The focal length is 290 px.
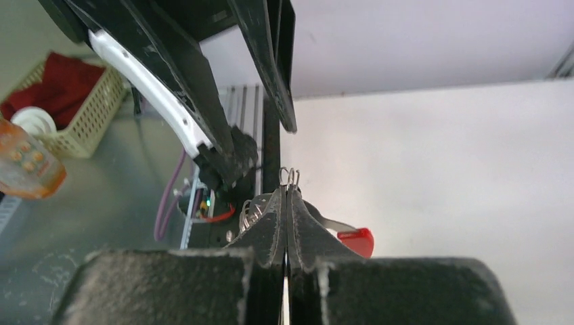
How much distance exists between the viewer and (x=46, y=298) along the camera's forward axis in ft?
1.418

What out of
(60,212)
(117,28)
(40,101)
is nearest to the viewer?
(117,28)

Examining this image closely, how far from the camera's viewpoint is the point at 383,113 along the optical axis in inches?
25.04

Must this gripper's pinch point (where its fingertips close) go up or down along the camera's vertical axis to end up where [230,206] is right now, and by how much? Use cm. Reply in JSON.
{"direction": "down", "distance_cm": 5.7}

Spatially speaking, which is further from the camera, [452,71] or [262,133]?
[452,71]

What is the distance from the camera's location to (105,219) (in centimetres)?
51.0

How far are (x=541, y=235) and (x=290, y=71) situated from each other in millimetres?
505

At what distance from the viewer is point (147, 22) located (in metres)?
0.127

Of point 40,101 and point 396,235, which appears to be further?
point 40,101

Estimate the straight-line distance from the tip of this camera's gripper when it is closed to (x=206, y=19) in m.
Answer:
0.112

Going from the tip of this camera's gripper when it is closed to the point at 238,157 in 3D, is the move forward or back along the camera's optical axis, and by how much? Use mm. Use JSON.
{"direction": "forward", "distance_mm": 265}

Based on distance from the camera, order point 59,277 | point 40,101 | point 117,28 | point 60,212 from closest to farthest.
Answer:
point 117,28
point 59,277
point 60,212
point 40,101

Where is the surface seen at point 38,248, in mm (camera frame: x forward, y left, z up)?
(485, 421, -145)

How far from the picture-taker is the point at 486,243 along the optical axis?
17.45 inches

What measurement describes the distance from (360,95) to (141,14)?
2.181ft

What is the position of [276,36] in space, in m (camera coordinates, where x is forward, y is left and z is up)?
(0.141, 0.006, 0.061)

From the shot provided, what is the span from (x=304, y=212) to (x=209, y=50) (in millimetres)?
634

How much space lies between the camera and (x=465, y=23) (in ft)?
2.012

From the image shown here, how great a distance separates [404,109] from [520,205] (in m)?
0.279

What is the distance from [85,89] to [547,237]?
3.108 feet

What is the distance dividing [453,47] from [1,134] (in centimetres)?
87.4

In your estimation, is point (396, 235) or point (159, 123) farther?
point (159, 123)

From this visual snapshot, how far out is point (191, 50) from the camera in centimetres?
15.9

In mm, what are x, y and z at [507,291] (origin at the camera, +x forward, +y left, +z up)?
(401, -302, -179)

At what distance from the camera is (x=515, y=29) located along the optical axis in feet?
2.052

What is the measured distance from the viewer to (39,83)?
2.176 ft

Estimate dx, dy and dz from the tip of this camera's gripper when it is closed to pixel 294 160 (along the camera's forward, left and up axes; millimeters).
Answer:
(424, -11, 22)
